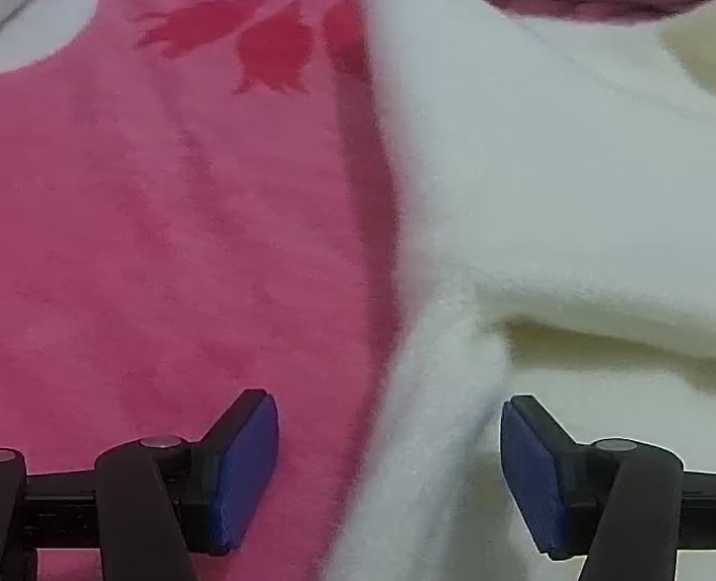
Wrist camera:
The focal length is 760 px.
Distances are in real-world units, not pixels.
<question>Please give distance of point 50,64 from point 618,178.</question>
<answer>223 mm</answer>
<question>Please give distance of point 522,339 from point 43,396.</question>
<answer>115 mm</answer>
<question>Please give distance of point 300,95 from point 481,98.</question>
<answer>91 mm</answer>
<question>For this image, determine the depth of point 43,396.</question>
<answer>166 mm</answer>
<question>camera to point 522,339 distance pls</question>
<answer>183 mm</answer>
